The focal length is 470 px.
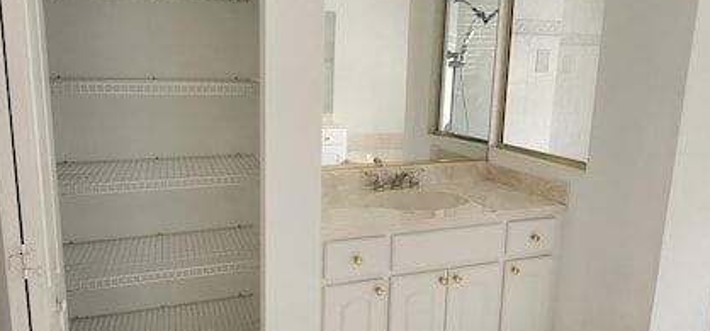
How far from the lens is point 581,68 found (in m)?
2.34

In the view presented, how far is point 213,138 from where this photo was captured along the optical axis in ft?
6.92

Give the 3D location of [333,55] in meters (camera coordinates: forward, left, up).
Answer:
(2.21, 0.11, 0.53)

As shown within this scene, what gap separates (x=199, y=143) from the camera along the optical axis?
209cm

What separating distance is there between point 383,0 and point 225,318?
1.71 m

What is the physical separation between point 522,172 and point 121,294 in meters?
2.03

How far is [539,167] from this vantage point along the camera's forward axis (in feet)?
7.78

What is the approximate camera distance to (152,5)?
1.90 meters

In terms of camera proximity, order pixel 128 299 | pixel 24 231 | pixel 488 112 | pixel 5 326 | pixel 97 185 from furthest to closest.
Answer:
pixel 488 112 → pixel 128 299 → pixel 97 185 → pixel 5 326 → pixel 24 231

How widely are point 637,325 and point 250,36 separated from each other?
6.48ft

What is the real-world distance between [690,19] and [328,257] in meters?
1.49

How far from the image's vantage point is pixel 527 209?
212 centimetres

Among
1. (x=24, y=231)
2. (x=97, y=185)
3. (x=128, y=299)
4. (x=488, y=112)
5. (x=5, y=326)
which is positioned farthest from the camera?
(x=488, y=112)

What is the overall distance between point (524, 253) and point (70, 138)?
202 centimetres

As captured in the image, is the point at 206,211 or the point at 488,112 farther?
the point at 488,112

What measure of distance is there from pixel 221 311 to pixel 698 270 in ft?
6.61

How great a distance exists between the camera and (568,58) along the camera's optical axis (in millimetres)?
2412

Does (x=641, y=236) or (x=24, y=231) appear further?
(x=641, y=236)

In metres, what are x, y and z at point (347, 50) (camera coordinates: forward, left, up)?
(2.24, 0.05, 0.56)

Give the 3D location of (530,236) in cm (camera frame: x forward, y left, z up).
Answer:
(216, -76, -31)

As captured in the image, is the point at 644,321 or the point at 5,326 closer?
the point at 5,326

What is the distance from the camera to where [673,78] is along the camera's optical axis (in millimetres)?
1768

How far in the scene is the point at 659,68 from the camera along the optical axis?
71.1 inches
